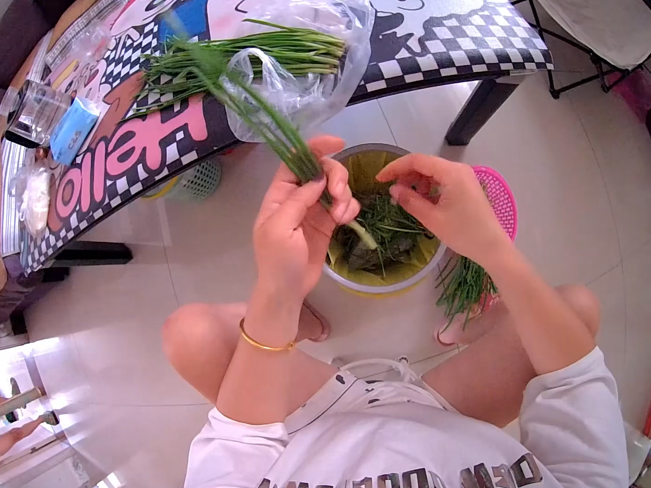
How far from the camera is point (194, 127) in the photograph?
35.6cm

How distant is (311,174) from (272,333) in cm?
14.8

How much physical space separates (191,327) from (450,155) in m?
0.798

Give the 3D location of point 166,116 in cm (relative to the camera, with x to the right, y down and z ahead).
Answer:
(-25.1, -20.3, 36.5)

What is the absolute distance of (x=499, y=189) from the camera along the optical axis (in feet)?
2.216

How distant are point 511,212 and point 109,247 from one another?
52.55 inches

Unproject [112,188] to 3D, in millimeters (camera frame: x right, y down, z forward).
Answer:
(-359, -97, 373)

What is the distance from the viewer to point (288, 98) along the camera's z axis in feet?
0.975

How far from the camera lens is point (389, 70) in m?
0.324

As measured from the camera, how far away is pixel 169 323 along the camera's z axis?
1.047ft

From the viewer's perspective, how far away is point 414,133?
1270 mm

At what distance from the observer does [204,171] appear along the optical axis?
0.703 metres

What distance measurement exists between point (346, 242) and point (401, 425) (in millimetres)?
418

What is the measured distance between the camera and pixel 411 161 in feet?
0.830

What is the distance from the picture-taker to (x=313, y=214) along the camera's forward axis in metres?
0.254

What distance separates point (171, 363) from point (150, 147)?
0.320m

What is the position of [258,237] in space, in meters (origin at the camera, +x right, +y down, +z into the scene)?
(-0.053, -0.005, 0.221)

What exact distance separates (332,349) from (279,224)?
0.615 m
